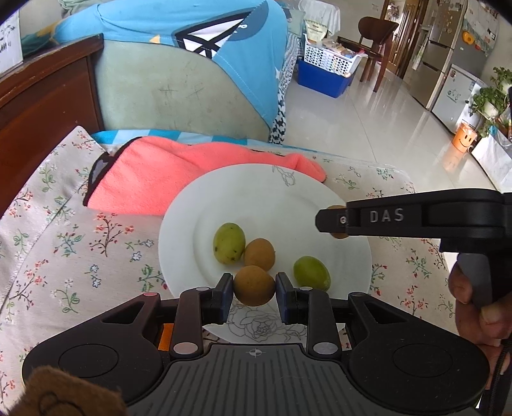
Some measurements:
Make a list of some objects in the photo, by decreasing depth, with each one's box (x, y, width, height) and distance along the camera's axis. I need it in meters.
- blue plastic bin: [298, 60, 56, 38]; 1.473 m
- white plastic basket: [304, 38, 59, 38]; 1.319 m
- white plate: [158, 164, 214, 179]; 0.262 m
- pink cloth: [84, 136, 242, 79]; 0.244 m
- green fruit: [213, 223, 32, 41]; 0.195 m
- green fruit: [293, 256, 38, 35]; 0.190 m

